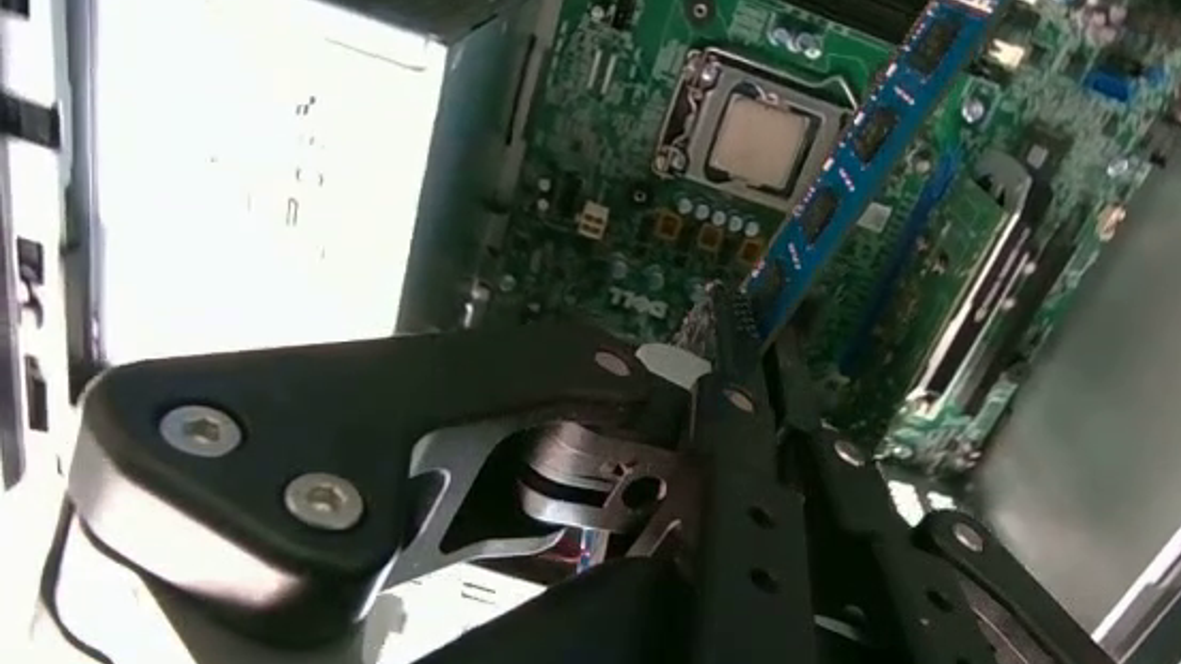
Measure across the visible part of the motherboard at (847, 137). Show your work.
Actual size: about 24.3 cm
Opposite edges: (541, 55), (1123, 211)
Size in pixels = sqrt((1123 - 541)^2 + (211 - 55)^2) = 603 px
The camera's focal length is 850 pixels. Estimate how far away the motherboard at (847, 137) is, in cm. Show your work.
Depth = focal length * actual size / size in pixels = 850 * 24.3 / 603 = 34.3 cm
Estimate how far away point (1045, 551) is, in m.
0.348
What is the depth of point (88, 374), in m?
0.230
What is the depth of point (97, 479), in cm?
7.1
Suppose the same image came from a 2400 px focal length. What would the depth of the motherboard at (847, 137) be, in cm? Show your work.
Depth = focal length * actual size / size in pixels = 2400 * 24.3 / 603 = 96.7 cm
